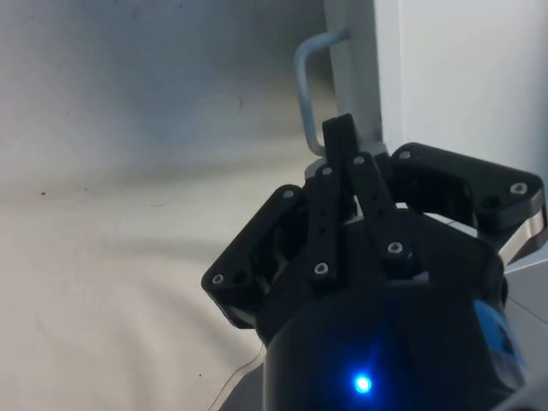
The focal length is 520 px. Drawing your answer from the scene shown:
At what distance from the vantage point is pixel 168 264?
0.544 m

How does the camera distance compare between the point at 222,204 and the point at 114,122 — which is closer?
the point at 114,122

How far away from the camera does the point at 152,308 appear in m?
0.562

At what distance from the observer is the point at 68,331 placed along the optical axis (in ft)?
1.692

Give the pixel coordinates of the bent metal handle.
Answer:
(301, 86)

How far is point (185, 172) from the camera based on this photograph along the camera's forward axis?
502 mm

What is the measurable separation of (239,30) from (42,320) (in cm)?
32.3

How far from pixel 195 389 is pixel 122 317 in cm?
17.7

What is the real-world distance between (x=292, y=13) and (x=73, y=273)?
316 millimetres

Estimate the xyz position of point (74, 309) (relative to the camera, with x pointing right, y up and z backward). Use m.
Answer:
(-0.194, -0.092, -0.506)

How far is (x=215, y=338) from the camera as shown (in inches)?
25.24

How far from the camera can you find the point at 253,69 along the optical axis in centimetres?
49.1

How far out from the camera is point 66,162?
17.03 inches

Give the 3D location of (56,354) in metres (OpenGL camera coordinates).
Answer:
(-0.217, -0.139, -0.520)

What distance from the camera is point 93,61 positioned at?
40.7 centimetres

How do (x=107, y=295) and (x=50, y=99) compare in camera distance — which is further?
(x=107, y=295)

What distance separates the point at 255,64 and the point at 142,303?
271mm

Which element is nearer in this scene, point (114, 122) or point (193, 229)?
point (114, 122)
